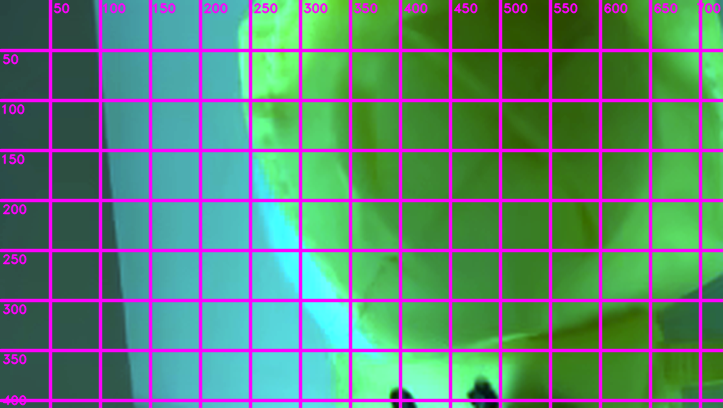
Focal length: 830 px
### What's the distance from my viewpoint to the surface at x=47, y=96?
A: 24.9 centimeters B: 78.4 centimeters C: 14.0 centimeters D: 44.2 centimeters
C

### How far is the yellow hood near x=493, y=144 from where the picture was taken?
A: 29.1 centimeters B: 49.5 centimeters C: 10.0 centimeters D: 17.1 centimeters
C

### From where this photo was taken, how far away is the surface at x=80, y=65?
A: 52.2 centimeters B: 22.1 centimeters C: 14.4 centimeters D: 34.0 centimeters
C

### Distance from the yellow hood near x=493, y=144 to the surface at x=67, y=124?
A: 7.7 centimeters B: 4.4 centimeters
A

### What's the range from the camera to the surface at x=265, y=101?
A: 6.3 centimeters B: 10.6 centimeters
B

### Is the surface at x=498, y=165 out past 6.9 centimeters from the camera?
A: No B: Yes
B

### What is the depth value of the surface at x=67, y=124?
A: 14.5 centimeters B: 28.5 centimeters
A

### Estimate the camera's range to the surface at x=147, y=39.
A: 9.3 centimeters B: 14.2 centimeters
B

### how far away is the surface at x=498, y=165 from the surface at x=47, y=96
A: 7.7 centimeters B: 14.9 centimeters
A

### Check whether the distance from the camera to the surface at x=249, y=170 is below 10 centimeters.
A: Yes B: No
B

